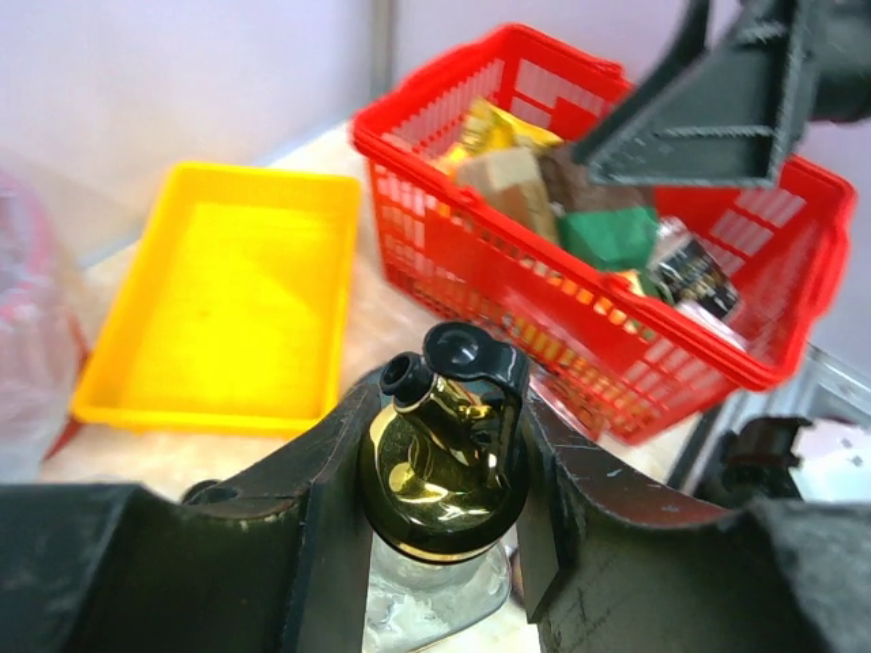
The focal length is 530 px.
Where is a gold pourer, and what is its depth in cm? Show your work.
Location: (442, 452)
Edge pixels: (442, 563), (445, 323)
Apparent span = sqrt((445 - 442)**2 + (563 - 323)**2) = 240 px
Actual span ~ 5.0 cm
Depth = focal length * actual span / apparent span = 530 * 5.0 / 240 = 11.0 cm
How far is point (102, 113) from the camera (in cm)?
58.7
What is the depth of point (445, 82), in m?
0.59
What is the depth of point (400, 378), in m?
0.11
